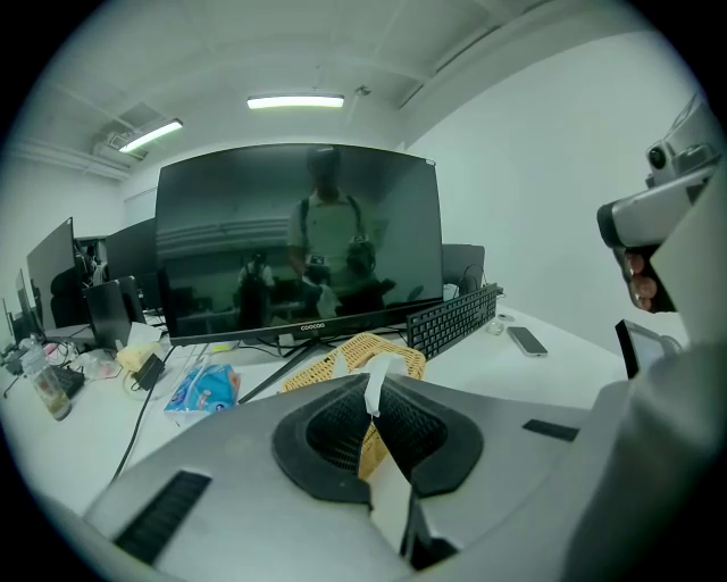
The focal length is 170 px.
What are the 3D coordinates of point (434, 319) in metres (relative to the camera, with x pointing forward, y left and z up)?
(0.354, -0.148, -0.064)

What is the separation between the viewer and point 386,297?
35.6cm

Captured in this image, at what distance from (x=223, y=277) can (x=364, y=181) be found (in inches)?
12.64

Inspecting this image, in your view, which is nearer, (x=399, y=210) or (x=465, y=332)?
(x=399, y=210)

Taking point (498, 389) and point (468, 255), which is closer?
point (498, 389)

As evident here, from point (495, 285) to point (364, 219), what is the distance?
521mm

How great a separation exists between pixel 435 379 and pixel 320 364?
23.4cm

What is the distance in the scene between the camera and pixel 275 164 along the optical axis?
9.81 inches

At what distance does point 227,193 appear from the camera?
230 millimetres

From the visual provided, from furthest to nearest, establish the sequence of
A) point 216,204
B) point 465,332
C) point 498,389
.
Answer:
point 465,332, point 498,389, point 216,204

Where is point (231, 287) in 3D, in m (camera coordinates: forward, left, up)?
(0.258, 0.240, 0.006)

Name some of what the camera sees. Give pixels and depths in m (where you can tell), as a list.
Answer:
- wide dark monitor (297, 250): 0.288 m
- thin white tissue (373, 383)

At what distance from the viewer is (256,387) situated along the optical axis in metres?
0.287

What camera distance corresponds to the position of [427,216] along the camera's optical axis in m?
0.362

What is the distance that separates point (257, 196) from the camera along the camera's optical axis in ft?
0.819

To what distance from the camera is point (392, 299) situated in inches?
14.20

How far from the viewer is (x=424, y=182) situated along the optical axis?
1.144ft

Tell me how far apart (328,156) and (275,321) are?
13.03 inches
